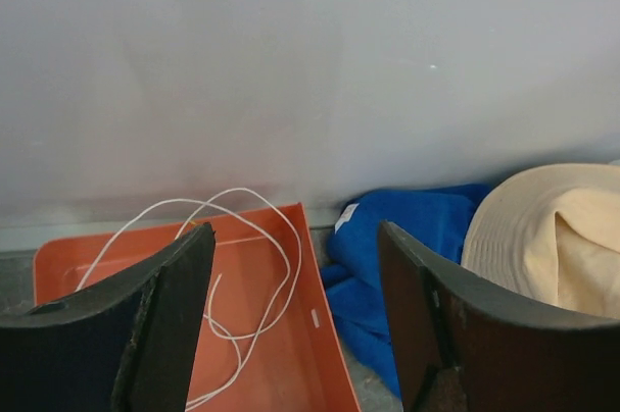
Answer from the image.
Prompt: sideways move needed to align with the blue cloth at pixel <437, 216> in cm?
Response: 14.0 to the right

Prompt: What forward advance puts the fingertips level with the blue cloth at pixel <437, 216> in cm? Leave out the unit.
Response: 14.7

